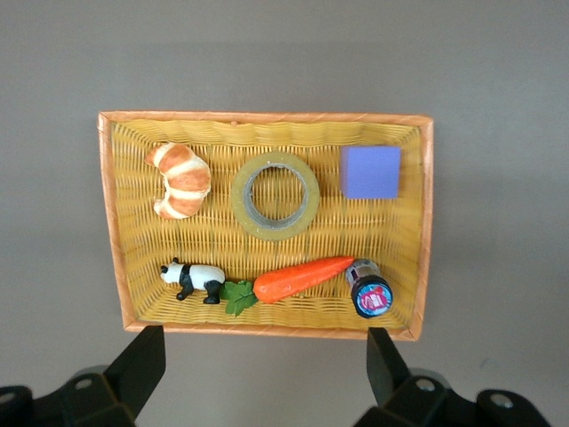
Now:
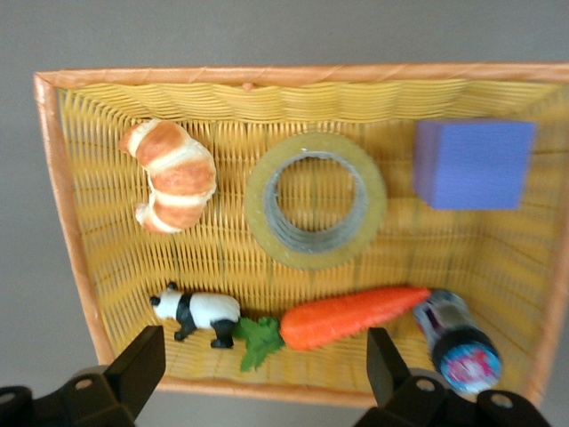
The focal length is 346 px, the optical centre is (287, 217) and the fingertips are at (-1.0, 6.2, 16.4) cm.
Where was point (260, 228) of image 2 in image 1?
[240, 212]
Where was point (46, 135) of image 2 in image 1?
[102, 151]
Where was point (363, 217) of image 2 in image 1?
[305, 205]
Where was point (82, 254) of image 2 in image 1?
[117, 232]
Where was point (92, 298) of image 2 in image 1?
[122, 264]
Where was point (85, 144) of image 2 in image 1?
[124, 158]
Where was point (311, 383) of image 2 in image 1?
[274, 323]
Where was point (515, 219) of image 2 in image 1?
[401, 208]
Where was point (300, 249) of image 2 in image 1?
[266, 227]
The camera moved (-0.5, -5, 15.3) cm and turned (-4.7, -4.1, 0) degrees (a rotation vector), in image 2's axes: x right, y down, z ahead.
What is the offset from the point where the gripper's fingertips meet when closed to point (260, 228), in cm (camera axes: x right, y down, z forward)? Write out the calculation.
Same point in image 1: (240, 212)
Lens distortion: small
Without the rotation = (240, 212) rotated by (4.7, 4.1, 0) degrees = (265, 184)
Shift in y = 184 - 228 = -44 px
Pixels from centre = 184 - 217 = -33 px
Depth = (focal length * move down - pixels from centre * move ahead) / shift = (346 * (-5) - (-33) * 15.3) / (-44) = (-1730 - (-504.9)) / (-44) = -1225.1 / (-44) = 27.8 cm
Right of the camera = (x - centre x) * depth / focal length = (260 - 287) * 27.8 / 346 = -2.2 cm
Down from the camera = (y - centre y) * depth / focal length = (228 - 217) * 27.8 / 346 = 0.9 cm
Offset = (right, down, depth) - fingertips = (-2.2, 0.9, 27.8) - (-1.0, 6.2, 16.4) = (-1.2, -5.3, 11.4) cm
Is that point where the fingertips would close? no
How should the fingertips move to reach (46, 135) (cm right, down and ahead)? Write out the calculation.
Same point in image 1: (102, 151)
Lens distortion: small
Without the rotation = (102, 151) rotated by (4.7, 4.1, 0) degrees = (130, 124)
Shift in x = 130 - 46 = 84 px
Pixels from centre = 130 - 287 = -157 px
Depth = (focal length * move right - pixels from centre * move ahead) / shift = (346 * (-0.5) - (-157) * 15.3) / 84 = (-173 - (-2402.1)) / 84 = 2229.1 / 84 = 26.5 cm
Right of the camera ~ -18.7 cm
Down from the camera ~ -6.3 cm
Offset = (right, down, depth) - fingertips = (-18.7, -6.3, 26.5) - (-1.0, 6.2, 16.4) = (-17.7, -12.5, 10.1) cm
Is that point where the fingertips would close? no
